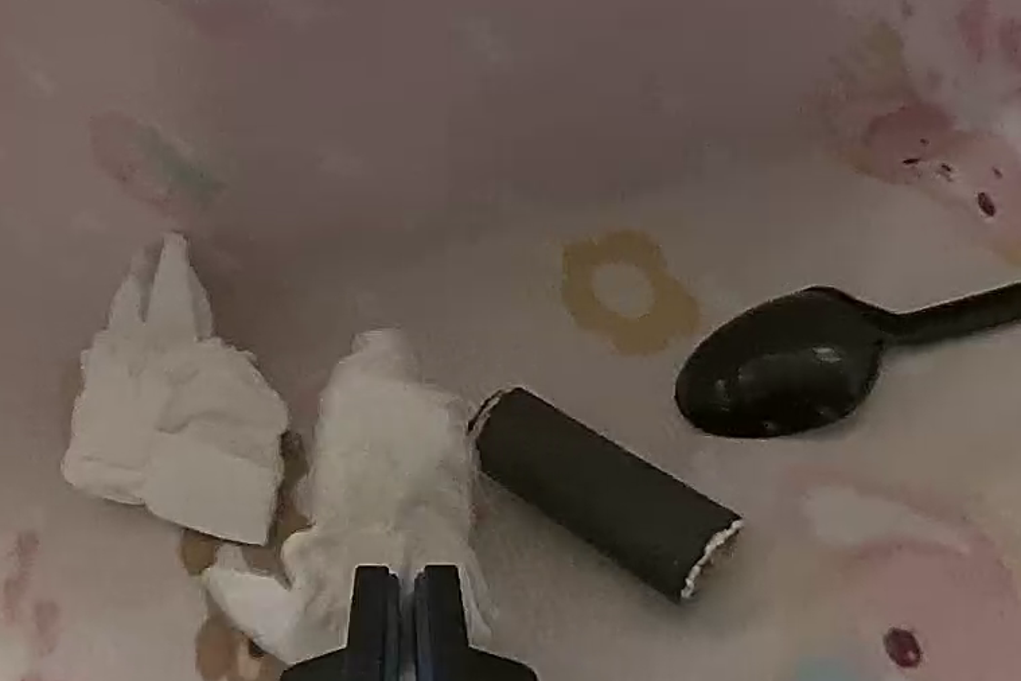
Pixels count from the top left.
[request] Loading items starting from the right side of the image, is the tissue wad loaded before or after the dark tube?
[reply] after
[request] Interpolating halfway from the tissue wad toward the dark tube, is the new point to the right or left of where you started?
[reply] right
